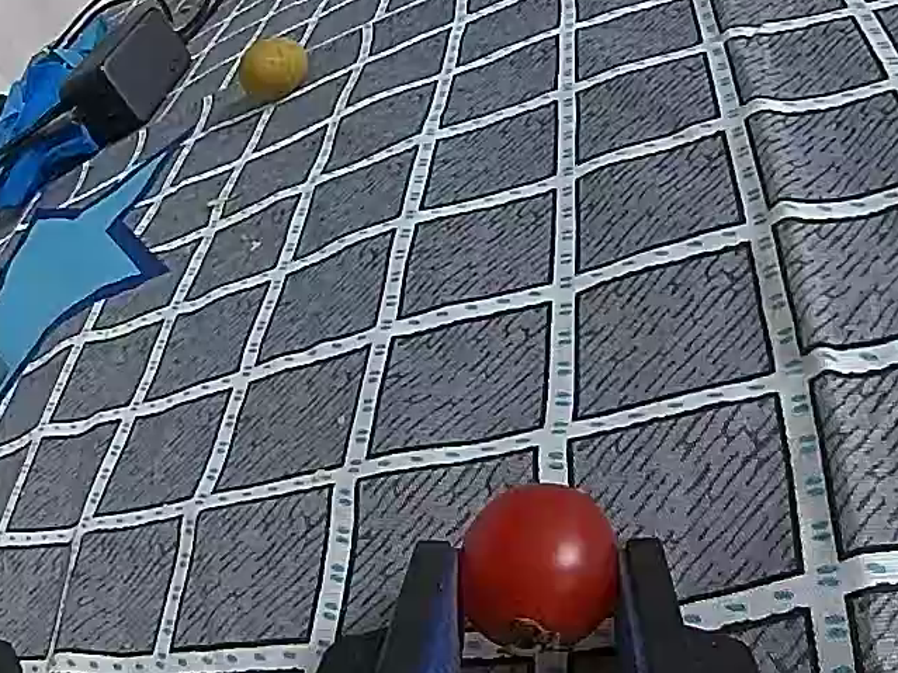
Q1. Does the yellow fruit at (270, 70) lie within pixel columns 0 to width / 2? Format: JSON
A1. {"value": "yes"}

Q2. Were both items moved onto the same ray from the camera without changing their distances, which would be the occluder, the small red tomato at (536, 585) or the yellow fruit at (270, 70)? Format: JSON
A2. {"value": "the small red tomato"}

Q3. Would pushing the small red tomato at (536, 585) toward the yellow fruit at (270, 70) send it rightward in this image? Format: JSON
A3. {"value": "no"}

Q4. Sweeping your gaze down the frame from its upper edge, which would you notice first, the small red tomato at (536, 585) or the yellow fruit at (270, 70)? Format: JSON
A4. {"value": "the yellow fruit"}

